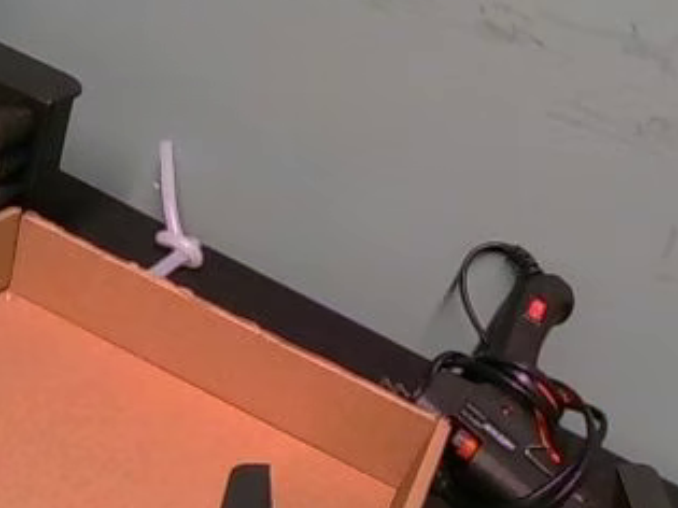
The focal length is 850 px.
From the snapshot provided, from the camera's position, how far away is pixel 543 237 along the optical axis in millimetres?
399

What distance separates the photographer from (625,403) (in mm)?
412

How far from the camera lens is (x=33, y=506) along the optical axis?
0.948 ft

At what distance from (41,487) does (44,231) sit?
0.111m

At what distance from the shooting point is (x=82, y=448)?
12.46 inches

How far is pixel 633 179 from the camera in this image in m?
0.373

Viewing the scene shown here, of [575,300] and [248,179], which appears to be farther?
[248,179]

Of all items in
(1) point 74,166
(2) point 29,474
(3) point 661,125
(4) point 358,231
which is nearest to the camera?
(2) point 29,474

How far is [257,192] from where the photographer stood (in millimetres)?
449

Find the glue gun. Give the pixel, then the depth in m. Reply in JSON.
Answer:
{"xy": [517, 354], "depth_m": 0.360}

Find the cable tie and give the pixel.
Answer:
[173,224]

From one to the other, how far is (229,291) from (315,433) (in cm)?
10.8

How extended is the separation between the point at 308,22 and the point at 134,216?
144 millimetres

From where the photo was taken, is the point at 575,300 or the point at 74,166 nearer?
the point at 575,300

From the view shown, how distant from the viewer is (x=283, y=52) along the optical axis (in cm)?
41.7

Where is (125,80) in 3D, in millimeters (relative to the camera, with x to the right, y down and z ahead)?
(-112, -92, 458)

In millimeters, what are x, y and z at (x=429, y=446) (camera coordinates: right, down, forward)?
(34, 72, 316)

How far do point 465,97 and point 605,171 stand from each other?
0.073 m

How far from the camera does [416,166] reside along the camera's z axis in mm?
411
